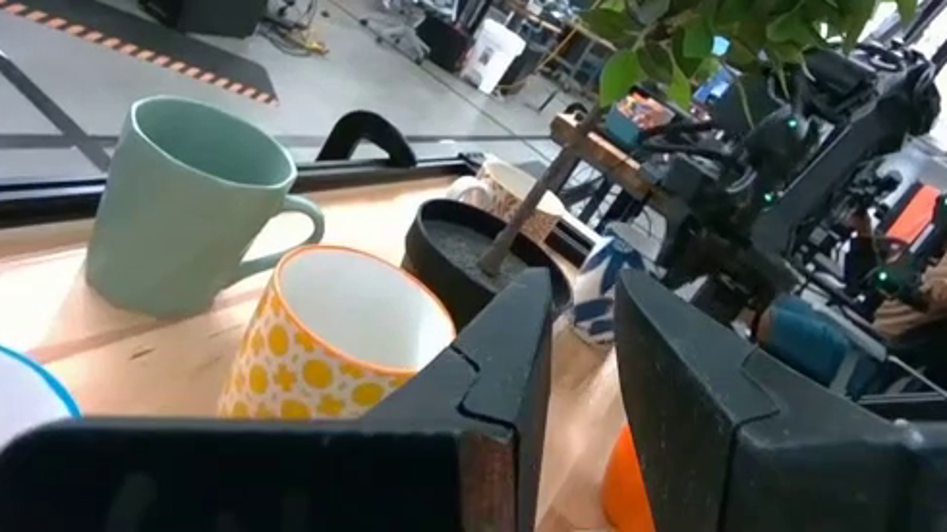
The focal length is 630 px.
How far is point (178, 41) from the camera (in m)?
2.996
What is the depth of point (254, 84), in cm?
301.7
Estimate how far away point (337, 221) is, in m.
0.540
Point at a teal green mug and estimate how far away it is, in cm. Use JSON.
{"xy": [155, 269], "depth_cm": 32.6}
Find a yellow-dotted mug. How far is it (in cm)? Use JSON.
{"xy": [348, 327], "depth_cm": 29.6}
